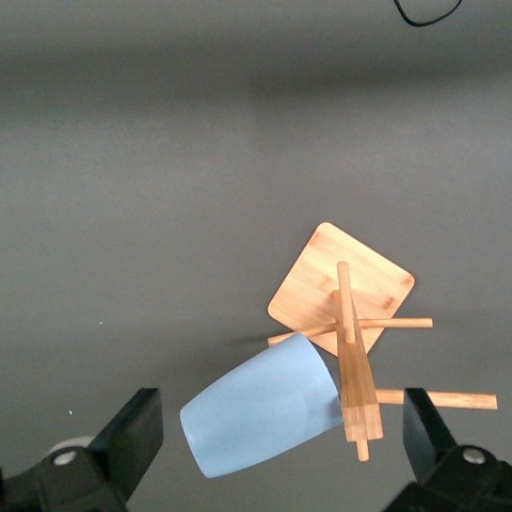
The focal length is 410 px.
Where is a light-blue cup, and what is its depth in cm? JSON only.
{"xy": [275, 402], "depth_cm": 28.6}
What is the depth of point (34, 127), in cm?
60.0
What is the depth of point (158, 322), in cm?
63.2
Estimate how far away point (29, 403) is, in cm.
66.2
